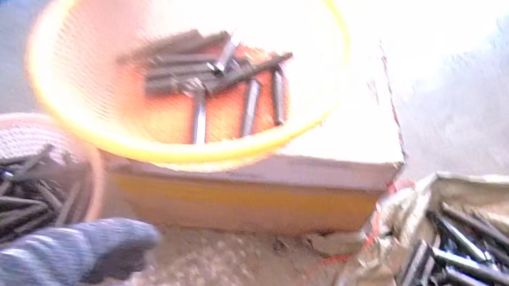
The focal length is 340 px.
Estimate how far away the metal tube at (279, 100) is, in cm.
52.4
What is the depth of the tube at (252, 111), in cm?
50.2
